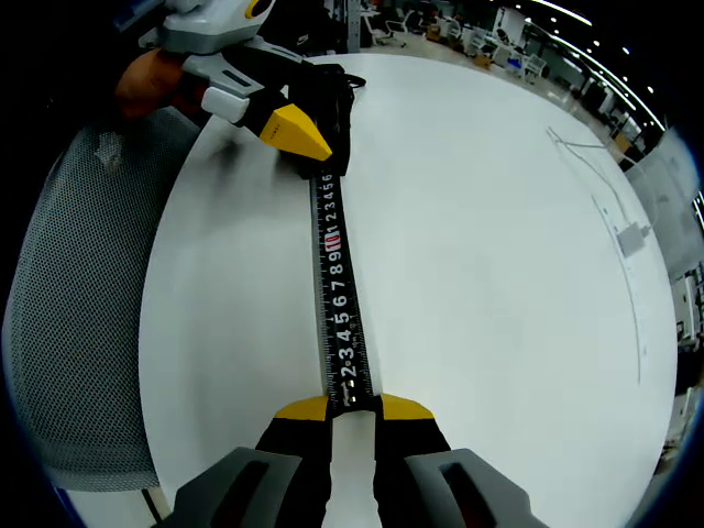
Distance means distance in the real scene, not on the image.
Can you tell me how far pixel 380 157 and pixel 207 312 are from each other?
0.190 metres

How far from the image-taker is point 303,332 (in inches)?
5.43

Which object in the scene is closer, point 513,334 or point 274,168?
point 513,334

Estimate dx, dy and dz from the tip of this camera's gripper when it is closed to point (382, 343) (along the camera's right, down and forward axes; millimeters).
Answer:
(12, -23, 11)

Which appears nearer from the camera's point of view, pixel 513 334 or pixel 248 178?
pixel 513 334

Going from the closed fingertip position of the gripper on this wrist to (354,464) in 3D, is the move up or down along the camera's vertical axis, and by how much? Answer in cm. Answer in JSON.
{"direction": "down", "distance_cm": 5.1}

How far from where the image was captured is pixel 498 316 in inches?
5.63

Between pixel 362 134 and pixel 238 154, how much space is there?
13.1 centimetres

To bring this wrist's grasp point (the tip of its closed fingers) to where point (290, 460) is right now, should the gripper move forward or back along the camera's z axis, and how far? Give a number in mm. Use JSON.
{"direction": "back", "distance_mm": 74}

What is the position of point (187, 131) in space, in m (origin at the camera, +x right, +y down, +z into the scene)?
(-0.246, -0.218, 0.222)

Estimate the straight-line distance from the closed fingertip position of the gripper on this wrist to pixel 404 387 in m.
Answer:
0.026

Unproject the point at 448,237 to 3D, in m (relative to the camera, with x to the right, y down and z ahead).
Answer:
(0.070, -0.032, 0.163)

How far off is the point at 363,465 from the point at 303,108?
0.247m

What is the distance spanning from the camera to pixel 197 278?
0.149 metres

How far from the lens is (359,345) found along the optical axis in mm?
117

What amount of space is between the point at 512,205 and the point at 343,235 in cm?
16.7

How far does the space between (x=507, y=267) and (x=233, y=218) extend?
8.81 inches

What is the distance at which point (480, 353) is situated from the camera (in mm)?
134

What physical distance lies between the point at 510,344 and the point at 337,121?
205 millimetres

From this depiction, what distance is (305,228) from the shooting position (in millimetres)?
163

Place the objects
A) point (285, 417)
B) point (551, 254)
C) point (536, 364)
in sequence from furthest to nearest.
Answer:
point (551, 254) → point (536, 364) → point (285, 417)

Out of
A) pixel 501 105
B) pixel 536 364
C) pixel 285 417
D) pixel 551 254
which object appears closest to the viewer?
pixel 285 417

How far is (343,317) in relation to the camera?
122mm

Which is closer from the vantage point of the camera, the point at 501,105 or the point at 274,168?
the point at 274,168

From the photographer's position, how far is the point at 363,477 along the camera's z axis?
0.348 ft

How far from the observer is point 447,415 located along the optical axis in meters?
0.121

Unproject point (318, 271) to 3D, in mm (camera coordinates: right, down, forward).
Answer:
(-22, -5, 140)
